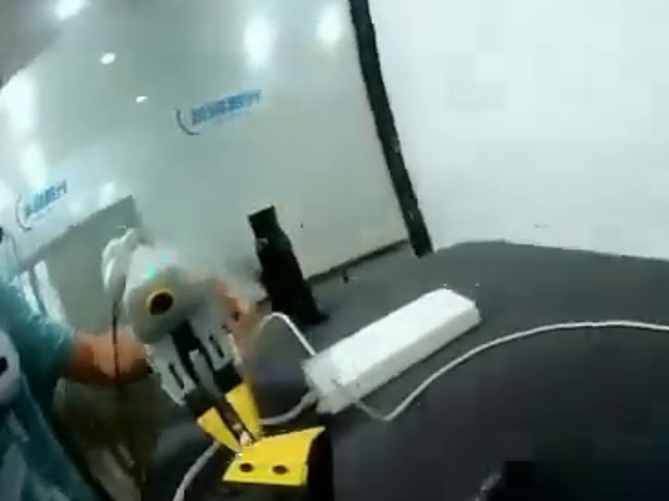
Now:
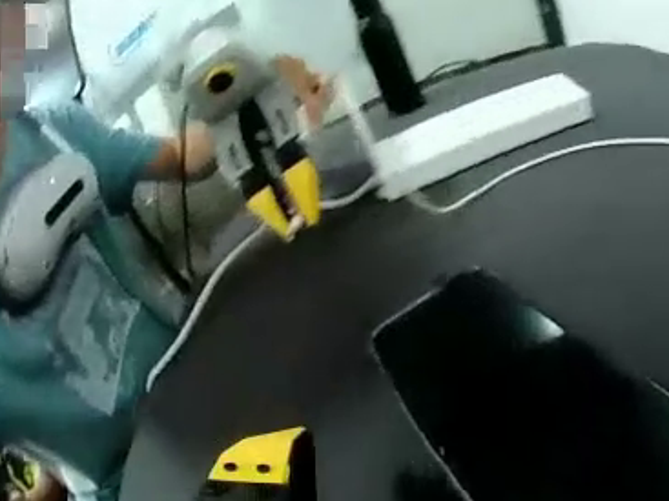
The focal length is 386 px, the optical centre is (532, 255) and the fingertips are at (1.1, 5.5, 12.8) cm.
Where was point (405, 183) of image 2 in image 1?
[344, 397]
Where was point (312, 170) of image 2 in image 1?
[248, 391]
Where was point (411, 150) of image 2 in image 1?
[339, 368]
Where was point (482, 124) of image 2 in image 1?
[397, 339]
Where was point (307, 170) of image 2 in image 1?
[245, 391]
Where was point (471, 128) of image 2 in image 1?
[388, 343]
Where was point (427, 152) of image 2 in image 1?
[356, 368]
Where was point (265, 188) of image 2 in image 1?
[210, 408]
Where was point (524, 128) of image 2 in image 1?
[432, 339]
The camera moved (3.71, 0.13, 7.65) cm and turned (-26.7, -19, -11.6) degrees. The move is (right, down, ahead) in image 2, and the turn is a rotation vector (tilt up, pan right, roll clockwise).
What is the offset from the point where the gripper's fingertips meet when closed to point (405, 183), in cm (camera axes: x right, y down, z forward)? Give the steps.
Match in image 1: (344, 397)
Lens distortion: too large to triangulate
Depth ≈ 29.9 cm
Right of the camera ≈ -10.4 cm
Down from the camera ≈ -5.9 cm
From the fingertips = (right, down, depth) − fingertips = (-10.4, -5.9, 29.9) − (1.1, 5.5, 12.8) = (-11.5, -11.4, 17.1) cm
Would closing now pinch that exact spot? no
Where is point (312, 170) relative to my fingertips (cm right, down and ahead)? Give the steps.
Match in image 1: (248, 391)
Lens distortion: too large to triangulate
Depth ≈ 23.9 cm
Right of the camera ≈ -15.7 cm
Down from the camera ≈ -6.1 cm
From the fingertips = (right, down, depth) − fingertips = (-15.7, -6.1, 23.9) − (1.1, 5.5, 12.8) = (-16.8, -11.6, 11.1) cm
Would closing now pinch that exact spot? no
